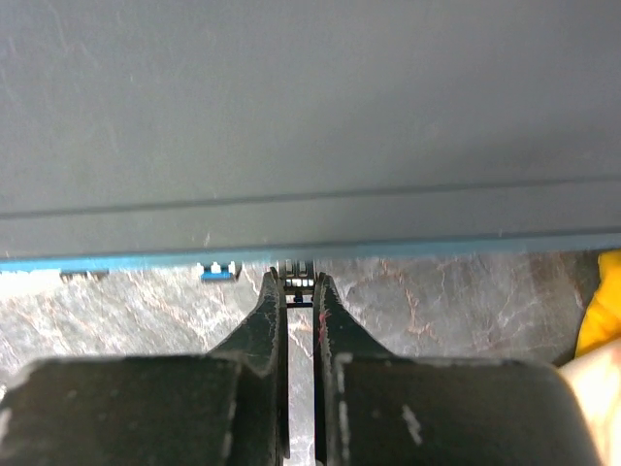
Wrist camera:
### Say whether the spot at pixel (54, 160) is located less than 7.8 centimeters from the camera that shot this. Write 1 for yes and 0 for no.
0

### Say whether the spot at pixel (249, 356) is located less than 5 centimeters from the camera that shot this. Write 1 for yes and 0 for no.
0

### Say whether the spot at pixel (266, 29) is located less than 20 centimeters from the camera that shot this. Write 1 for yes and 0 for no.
1

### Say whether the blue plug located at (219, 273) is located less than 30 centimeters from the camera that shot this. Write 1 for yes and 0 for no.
1

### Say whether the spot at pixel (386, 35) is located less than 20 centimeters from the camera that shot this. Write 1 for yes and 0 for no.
1

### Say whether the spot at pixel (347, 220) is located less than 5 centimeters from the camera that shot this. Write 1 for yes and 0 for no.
0

